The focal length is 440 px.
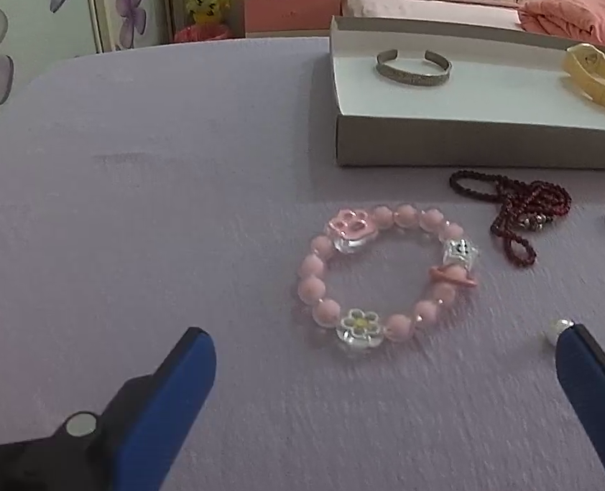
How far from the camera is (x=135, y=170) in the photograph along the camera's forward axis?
10.69 inches

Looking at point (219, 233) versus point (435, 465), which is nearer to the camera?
point (435, 465)

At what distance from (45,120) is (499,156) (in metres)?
0.370

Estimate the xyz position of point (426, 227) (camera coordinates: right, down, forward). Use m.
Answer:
(0.063, -0.009, 0.218)

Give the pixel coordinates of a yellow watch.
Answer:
(596,78)

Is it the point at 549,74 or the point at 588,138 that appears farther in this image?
the point at 549,74

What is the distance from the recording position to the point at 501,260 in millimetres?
204

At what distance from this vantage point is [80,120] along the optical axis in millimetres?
328

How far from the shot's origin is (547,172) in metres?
0.254

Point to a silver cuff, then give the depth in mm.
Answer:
(414, 68), 365 mm

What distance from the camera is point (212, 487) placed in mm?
138

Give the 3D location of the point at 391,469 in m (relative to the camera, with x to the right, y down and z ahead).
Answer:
(0.028, 0.080, 0.140)

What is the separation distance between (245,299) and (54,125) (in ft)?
0.854

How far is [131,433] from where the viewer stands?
7.4 centimetres

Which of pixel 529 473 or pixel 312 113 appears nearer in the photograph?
pixel 529 473

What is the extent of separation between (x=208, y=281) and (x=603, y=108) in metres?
0.365

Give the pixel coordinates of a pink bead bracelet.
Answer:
(381, 281)

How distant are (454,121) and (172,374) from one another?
0.207 meters

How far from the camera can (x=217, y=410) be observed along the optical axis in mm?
160

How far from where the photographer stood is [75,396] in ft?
0.535

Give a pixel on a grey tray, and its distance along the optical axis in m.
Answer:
(519, 153), 0.247 m
